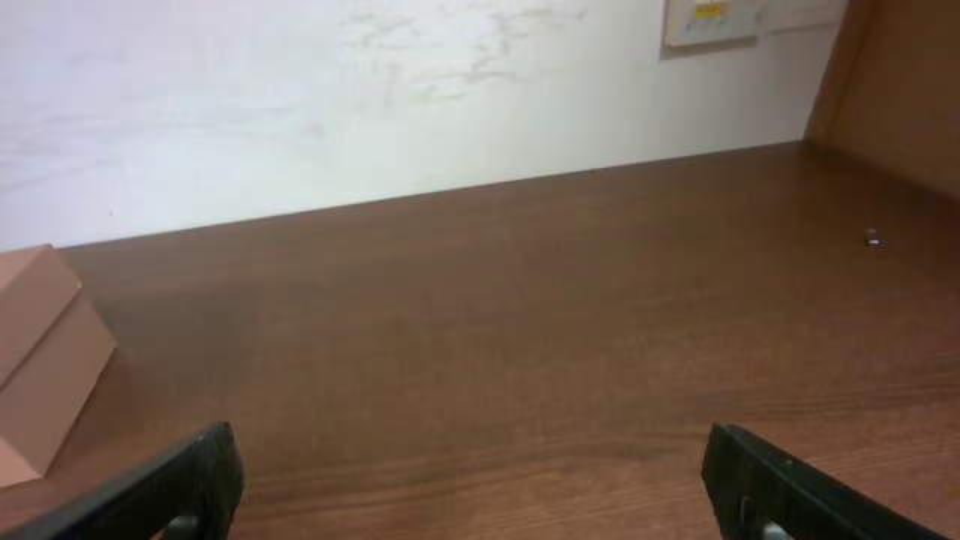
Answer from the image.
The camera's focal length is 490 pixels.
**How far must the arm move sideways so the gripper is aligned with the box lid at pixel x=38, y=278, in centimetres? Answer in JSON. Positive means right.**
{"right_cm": -30.7}

